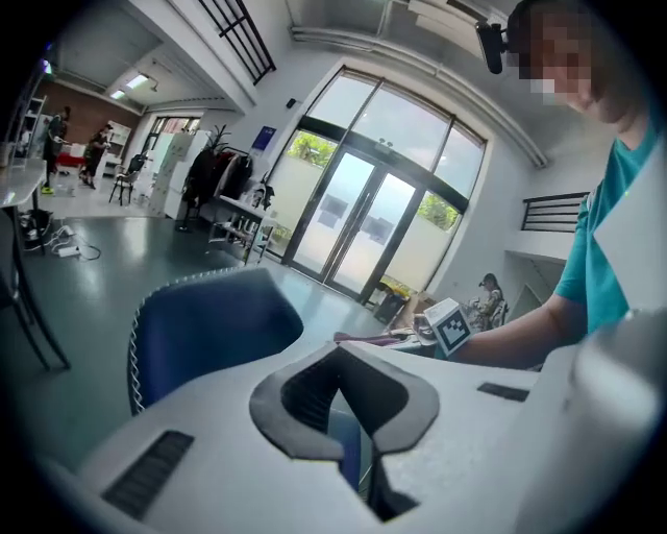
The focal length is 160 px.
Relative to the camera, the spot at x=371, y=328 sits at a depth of 225.0 centimetres.
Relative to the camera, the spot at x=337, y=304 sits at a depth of 249.2 centimetres.
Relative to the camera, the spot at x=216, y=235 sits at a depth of 223.8 centimetres.
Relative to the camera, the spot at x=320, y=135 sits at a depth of 247.8 centimetres.
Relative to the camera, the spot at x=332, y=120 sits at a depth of 244.9 centimetres.
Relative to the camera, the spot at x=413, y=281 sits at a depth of 282.1 centimetres.
